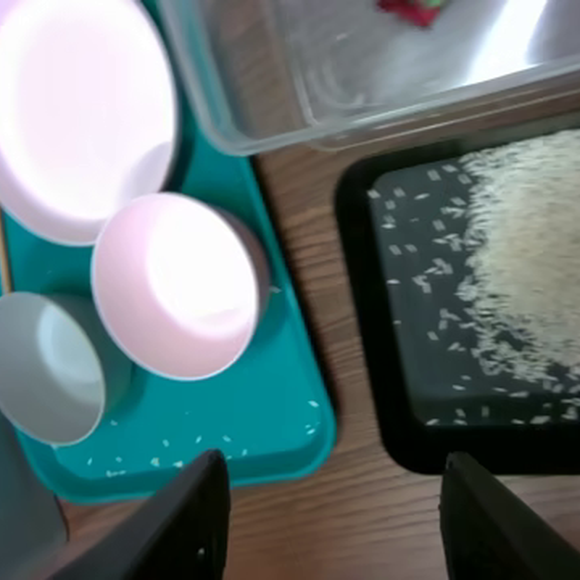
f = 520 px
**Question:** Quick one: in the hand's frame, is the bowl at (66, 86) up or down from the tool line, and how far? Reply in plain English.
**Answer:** You'd move 49 mm up.

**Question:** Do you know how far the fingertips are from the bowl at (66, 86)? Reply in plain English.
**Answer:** The bowl at (66, 86) is 369 mm away.

